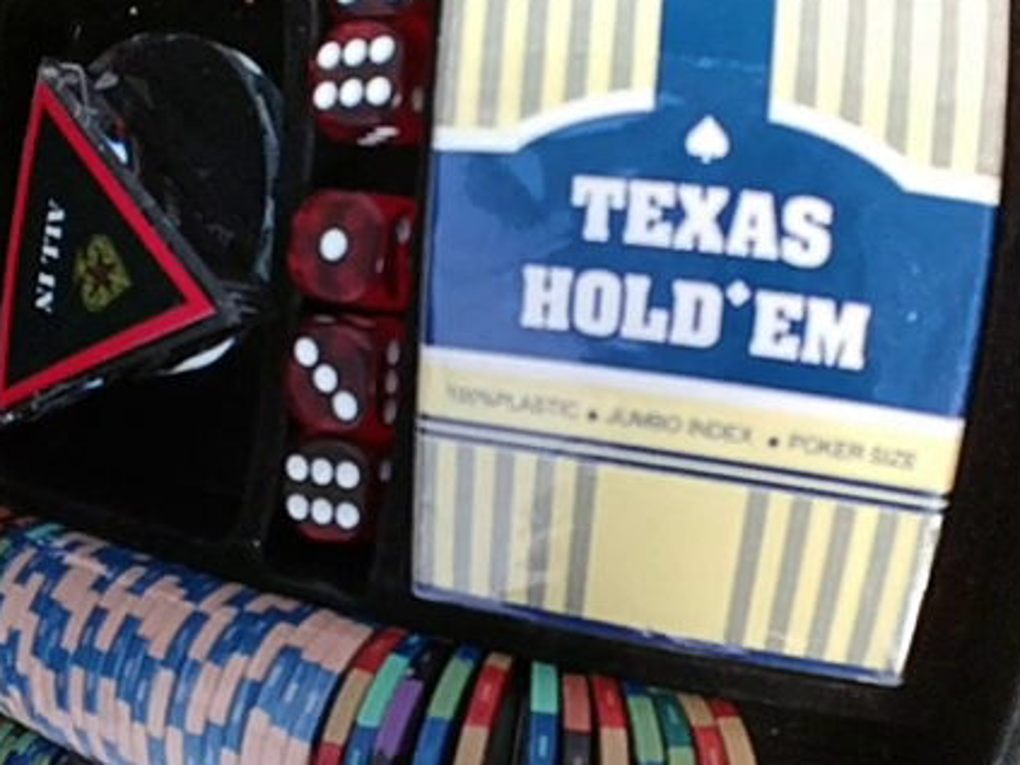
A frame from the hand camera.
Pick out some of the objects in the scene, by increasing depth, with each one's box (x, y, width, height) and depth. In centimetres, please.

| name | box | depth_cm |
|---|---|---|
| red dice | [311, 22, 116, 123] | 10.0 |
| red dice | [289, 191, 126, 120] | 10.5 |
| red dice | [287, 316, 116, 128] | 10.9 |
| red dice | [282, 437, 104, 106] | 11.3 |

